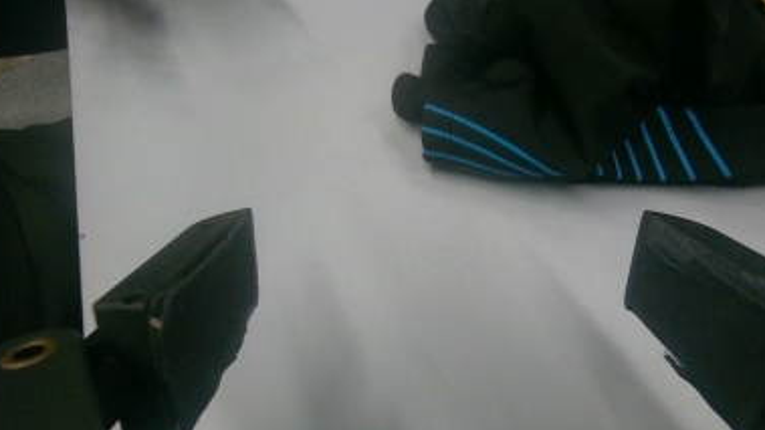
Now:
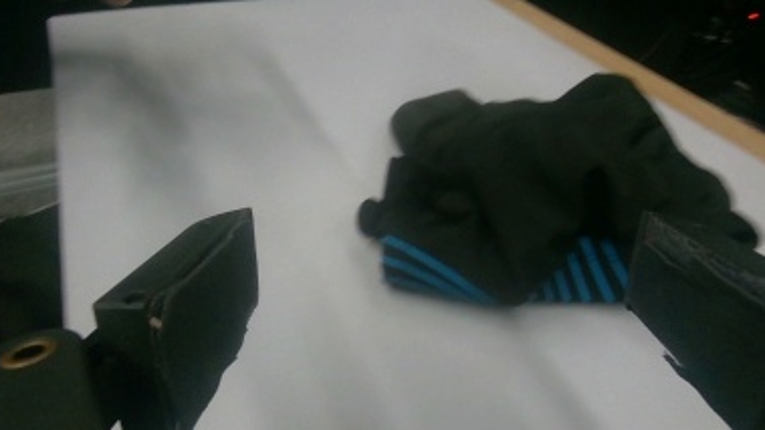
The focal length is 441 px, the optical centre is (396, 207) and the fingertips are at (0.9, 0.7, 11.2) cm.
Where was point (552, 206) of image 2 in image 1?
[628, 52]
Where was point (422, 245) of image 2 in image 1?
[469, 113]
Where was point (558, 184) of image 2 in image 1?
[637, 22]
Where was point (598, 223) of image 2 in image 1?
[686, 74]
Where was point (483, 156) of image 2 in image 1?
out of view
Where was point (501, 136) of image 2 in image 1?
out of view
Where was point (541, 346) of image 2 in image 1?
[611, 229]
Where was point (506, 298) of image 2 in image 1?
[572, 171]
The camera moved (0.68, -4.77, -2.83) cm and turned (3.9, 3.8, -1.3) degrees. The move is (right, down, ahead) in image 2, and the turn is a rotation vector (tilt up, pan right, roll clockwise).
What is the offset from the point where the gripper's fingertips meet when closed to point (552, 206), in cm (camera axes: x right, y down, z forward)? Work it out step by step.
Match in image 1: (628, 52)
Lens distortion: small
Without the rotation = (628, 52) rotated by (-3.9, -3.8, 1.3) degrees = (591, 94)
Disparity in y = 94 - 206 = -112 px
Pixels from centre = 94 - 207 = -113 px
Depth = (focal length * move down - pixels from centre * move ahead) / disparity = (441 * (-4.77) - (-113) * (-2.83)) / (-112) = (-2103.57 - 319.79) / (-112) = -2423.36 / (-112) = 21.6 cm
Right of the camera = (x - centre x) * depth / focal length = (552 - 396) * 21.6 / 441 = 7.6 cm
Down from the camera = (y - centre y) * depth / focal length = (206 - 207) * 21.6 / 441 = 0.0 cm
Offset = (right, down, depth) - fingertips = (7.6, 0.0, 21.6) - (0.9, 0.7, 11.2) = (6.7, -0.7, 10.4) cm
Is that point where the fingertips would close? no
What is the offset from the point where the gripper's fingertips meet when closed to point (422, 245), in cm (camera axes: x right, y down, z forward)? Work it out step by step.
Match in image 1: (469, 113)
Lens distortion: small
Without the rotation = (469, 113) rotated by (-3.9, -3.8, 1.3) degrees = (440, 146)
Disparity in y = 146 - 245 = -99 px
Pixels from centre = 146 - 207 = -61 px
Depth = (focal length * move down - pixels from centre * move ahead) / disparity = (441 * (-4.77) - (-61) * (-2.83)) / (-99) = (-2103.57 - 172.63) / (-99) = -2276.2 / (-99) = 23.0 cm
Right of the camera = (x - centre x) * depth / focal length = (422 - 396) * 23.0 / 441 = 1.4 cm
Down from the camera = (y - centre y) * depth / focal length = (245 - 207) * 23.0 / 441 = 2.0 cm
Offset = (right, down, depth) - fingertips = (1.4, 2.0, 23.0) - (0.9, 0.7, 11.2) = (0.5, 1.3, 11.8) cm
Is that point where the fingertips would close? no
